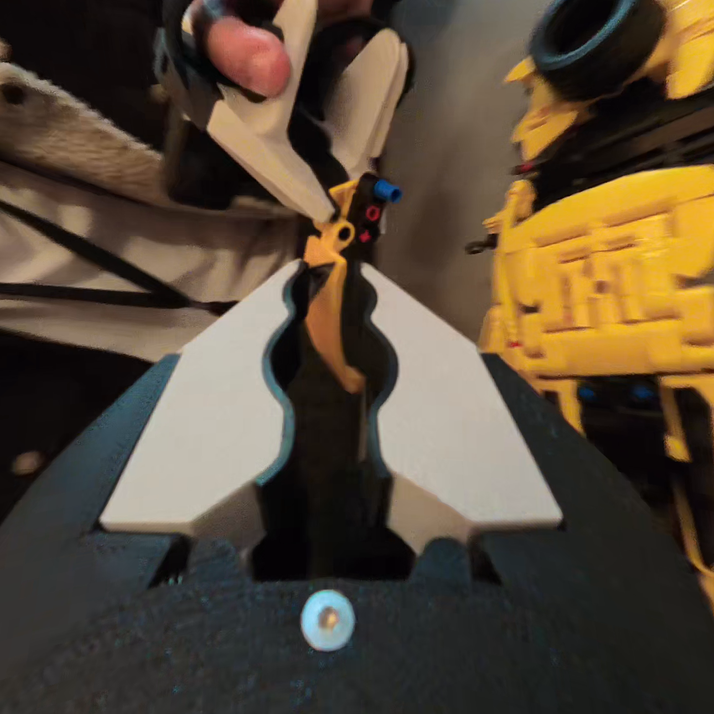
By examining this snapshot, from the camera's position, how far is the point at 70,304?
0.341 metres

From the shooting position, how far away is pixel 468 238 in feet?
0.896

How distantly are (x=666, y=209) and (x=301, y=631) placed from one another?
14.8cm

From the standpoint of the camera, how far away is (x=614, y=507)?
70 millimetres

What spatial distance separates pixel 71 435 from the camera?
0.326 meters

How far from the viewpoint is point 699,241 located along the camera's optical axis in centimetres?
12.6

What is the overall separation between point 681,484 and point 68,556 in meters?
0.150

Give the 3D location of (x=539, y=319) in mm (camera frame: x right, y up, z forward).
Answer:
(65, 16, 162)

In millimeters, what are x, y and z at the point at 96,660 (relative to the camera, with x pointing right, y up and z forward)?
(-27, -31, 49)

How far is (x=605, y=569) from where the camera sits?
6.3 centimetres

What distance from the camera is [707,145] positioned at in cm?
14.5

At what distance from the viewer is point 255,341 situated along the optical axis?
97 millimetres

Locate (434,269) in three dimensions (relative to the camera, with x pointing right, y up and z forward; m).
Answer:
(0.050, 0.061, 0.293)

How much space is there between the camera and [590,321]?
5.86 inches

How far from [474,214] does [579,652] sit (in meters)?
0.255
